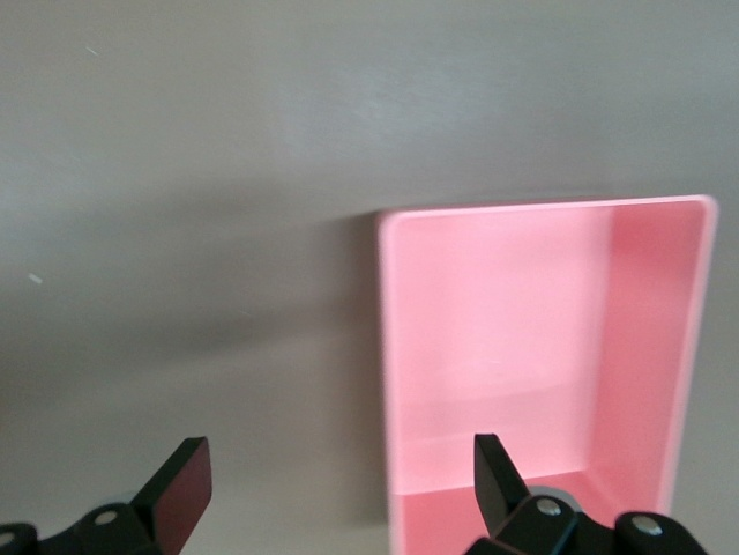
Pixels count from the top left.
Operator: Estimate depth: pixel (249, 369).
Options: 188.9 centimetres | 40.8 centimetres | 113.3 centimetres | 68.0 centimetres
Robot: 40.8 centimetres
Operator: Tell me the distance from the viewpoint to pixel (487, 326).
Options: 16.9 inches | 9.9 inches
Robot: 16.9 inches
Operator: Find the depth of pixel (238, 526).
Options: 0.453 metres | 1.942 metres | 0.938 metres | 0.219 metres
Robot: 0.453 metres
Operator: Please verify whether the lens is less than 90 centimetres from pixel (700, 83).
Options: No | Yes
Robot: Yes
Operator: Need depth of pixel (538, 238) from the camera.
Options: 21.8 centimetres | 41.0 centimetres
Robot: 41.0 centimetres
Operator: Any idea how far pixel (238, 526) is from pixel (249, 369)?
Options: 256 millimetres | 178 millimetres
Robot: 178 millimetres
